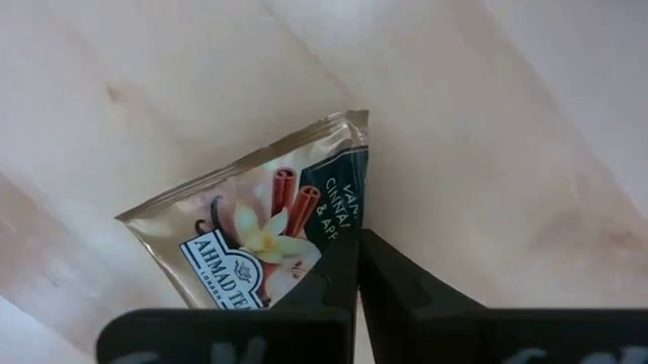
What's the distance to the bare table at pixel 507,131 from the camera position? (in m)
Approximately 0.099 meters.
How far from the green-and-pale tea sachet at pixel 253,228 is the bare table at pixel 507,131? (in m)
Approximately 0.082 meters.
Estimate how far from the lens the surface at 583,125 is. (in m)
Approximately 0.099 meters.
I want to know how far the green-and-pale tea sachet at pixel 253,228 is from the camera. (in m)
Approximately 0.100 meters.
